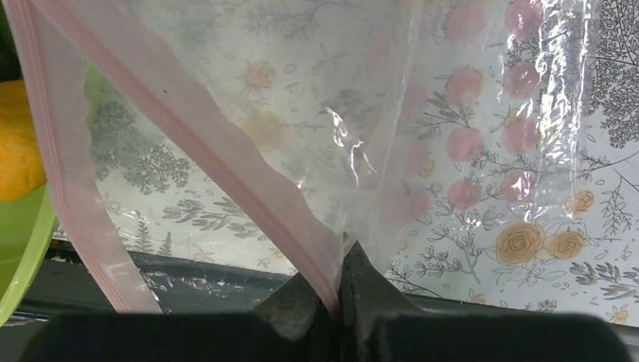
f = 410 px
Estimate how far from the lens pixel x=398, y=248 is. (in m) 0.325 m
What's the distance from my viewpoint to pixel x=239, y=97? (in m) 0.278 m
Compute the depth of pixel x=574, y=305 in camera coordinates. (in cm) 34.8 cm
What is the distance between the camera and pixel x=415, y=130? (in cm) 28.6 cm
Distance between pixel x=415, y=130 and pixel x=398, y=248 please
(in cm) 9.8 cm
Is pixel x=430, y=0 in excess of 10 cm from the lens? Yes
